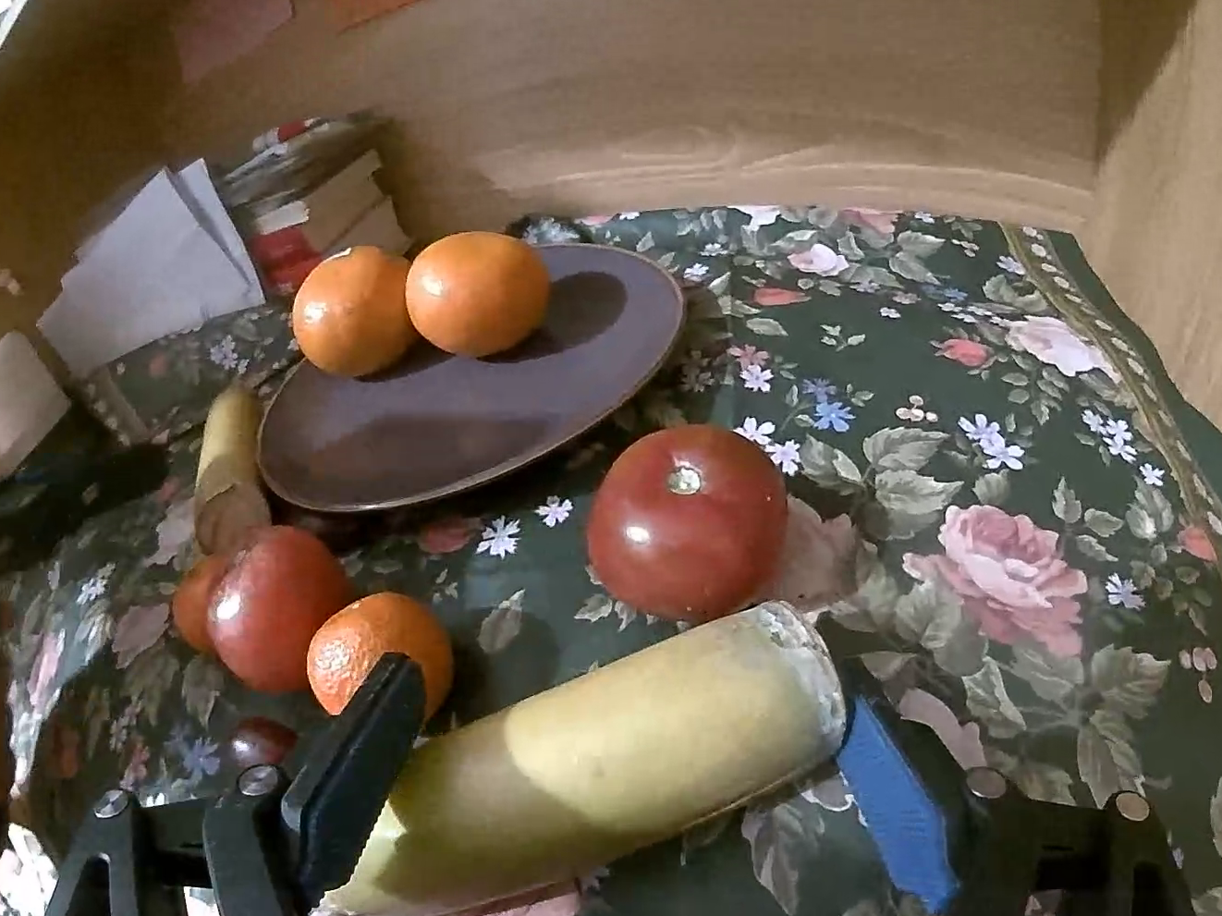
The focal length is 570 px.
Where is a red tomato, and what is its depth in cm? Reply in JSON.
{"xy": [686, 520], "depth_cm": 11.9}
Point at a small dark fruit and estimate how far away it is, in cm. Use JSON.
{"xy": [256, 742], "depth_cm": 12.1}
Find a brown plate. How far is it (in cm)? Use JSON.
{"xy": [487, 414], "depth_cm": 21.7}
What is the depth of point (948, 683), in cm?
11.2
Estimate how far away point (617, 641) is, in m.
0.14
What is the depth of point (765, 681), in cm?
9.3
